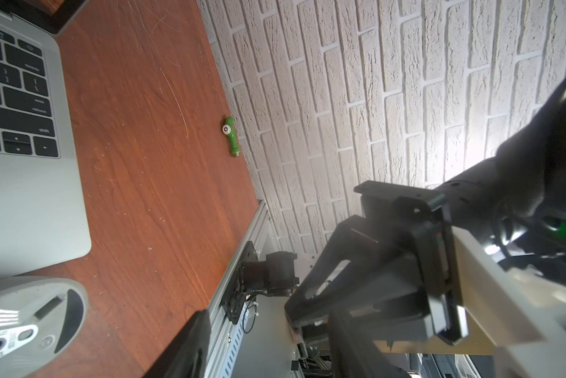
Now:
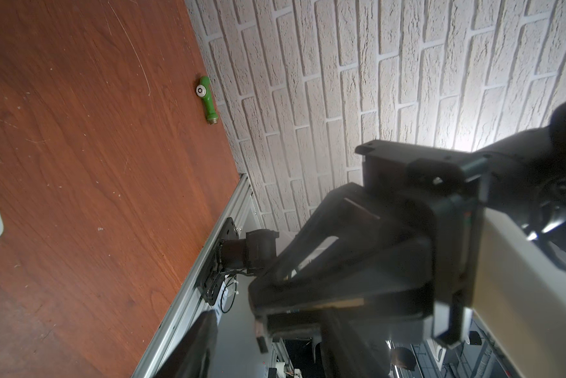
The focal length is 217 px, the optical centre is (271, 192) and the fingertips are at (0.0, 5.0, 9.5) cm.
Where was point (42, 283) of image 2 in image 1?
[110, 291]
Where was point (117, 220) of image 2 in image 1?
[162, 242]
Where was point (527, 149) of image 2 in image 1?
[485, 177]
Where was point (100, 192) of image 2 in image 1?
[150, 218]
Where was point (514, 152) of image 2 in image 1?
[477, 179]
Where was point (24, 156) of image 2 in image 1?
[104, 191]
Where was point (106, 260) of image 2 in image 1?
[153, 276]
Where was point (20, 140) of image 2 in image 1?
[102, 179]
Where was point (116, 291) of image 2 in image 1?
[160, 303]
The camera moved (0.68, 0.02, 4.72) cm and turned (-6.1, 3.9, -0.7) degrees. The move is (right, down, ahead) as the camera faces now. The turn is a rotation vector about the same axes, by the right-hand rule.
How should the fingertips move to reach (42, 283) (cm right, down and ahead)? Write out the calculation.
Same point in image 1: (110, 291)
Lens distortion: small
Without the rotation = (110, 291) rotated by (6.1, -3.9, 0.7) degrees = (92, 267)
Disparity in x = 92 - 42 = 50 px
Pixels from centre = 92 - 271 = -179 px
Depth = (focal length * move right - pixels from centre * move ahead) / disparity = (217 * 0.68 - (-179) * 4.72) / 50 = (147.56 - (-844.88)) / 50 = 992.44 / 50 = 19.8 cm
Right of the camera: about -21.0 cm
Down from the camera: about 7.8 cm
From the fingertips = (right, down, depth) - fingertips = (-21.0, 7.8, 19.8) - (0.0, 5.0, 9.5) = (-21.0, 2.8, 10.3) cm
If I closed now, would that point be between the fingertips? no
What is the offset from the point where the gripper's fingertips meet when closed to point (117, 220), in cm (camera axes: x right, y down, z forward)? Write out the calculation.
Same point in image 1: (162, 242)
Lens distortion: small
Without the rotation = (162, 242) rotated by (6.1, -3.9, 0.7) degrees = (145, 218)
Disparity in x = 145 - 117 = 28 px
Pixels from centre = 145 - 271 = -126 px
Depth = (focal length * move right - pixels from centre * move ahead) / disparity = (217 * 0.68 - (-126) * 4.72) / 28 = (147.56 - (-594.72)) / 28 = 742.28 / 28 = 26.5 cm
Right of the camera: about -18.8 cm
Down from the camera: about 3.2 cm
From the fingertips = (right, down, depth) - fingertips = (-18.8, 3.2, 26.5) - (0.0, 5.0, 9.5) = (-18.8, -1.8, 17.0) cm
If I closed now, would that point be between the fingertips? no
